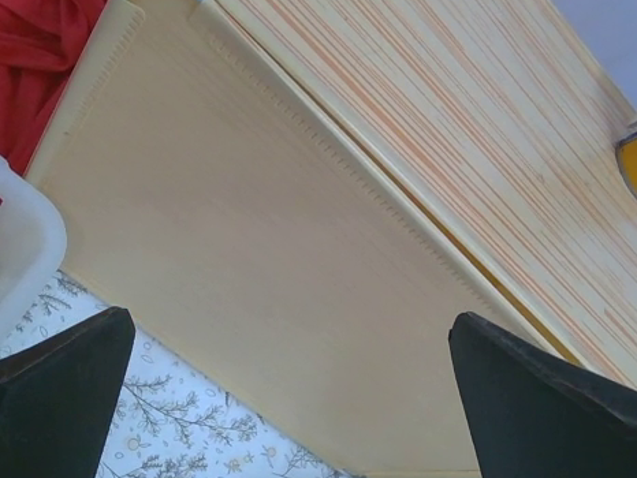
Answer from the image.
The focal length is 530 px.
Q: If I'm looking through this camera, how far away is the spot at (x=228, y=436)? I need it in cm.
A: 46.8 cm.
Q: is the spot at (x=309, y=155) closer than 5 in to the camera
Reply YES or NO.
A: NO.
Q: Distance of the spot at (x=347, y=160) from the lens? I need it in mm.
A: 230 mm.
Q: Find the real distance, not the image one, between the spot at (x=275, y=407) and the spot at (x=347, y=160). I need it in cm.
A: 30.0 cm.
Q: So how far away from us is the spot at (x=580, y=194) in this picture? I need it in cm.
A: 35.7 cm.
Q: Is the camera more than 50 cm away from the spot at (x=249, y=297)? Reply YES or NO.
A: NO.
